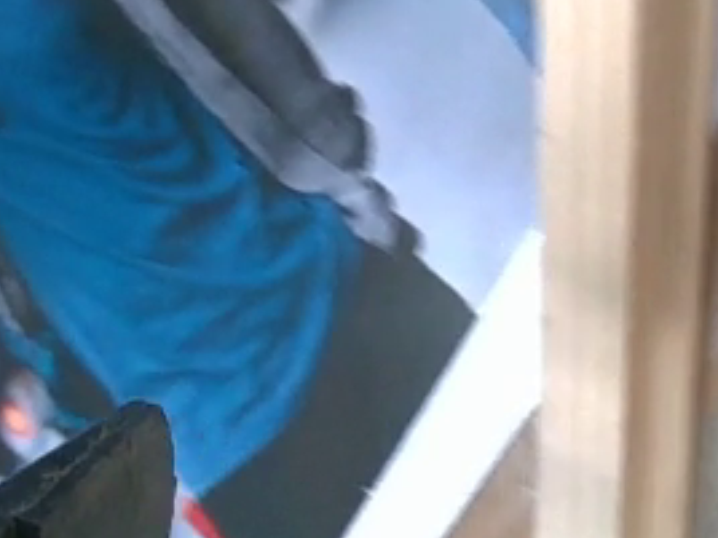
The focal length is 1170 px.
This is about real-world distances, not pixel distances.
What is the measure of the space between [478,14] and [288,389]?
87 millimetres

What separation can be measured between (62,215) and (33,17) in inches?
1.64

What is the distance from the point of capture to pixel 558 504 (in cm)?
18.2

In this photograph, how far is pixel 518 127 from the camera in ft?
0.628

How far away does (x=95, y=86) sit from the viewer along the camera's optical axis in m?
0.241

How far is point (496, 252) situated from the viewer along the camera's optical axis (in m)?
0.200

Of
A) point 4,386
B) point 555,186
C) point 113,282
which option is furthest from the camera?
point 4,386

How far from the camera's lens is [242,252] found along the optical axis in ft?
0.761

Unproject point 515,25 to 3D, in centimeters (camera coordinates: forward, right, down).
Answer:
(18.7, 2.5, -3.9)

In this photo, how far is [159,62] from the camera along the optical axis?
0.230 m

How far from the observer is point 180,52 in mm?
226

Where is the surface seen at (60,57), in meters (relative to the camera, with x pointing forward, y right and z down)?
(0.244, -0.060, -0.043)

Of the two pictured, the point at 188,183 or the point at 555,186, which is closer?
the point at 555,186

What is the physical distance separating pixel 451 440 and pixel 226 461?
5.7 cm

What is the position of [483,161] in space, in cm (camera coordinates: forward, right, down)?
(19.7, 2.1, -1.8)

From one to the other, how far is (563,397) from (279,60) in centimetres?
8.2

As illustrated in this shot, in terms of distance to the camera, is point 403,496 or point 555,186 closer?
point 555,186

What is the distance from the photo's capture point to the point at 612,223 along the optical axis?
0.165 m

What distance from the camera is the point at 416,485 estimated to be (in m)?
0.225

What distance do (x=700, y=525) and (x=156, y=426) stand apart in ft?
0.333

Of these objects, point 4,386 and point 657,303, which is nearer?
point 657,303

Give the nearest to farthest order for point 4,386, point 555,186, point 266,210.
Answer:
point 555,186, point 266,210, point 4,386

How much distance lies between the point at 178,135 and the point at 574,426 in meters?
0.101
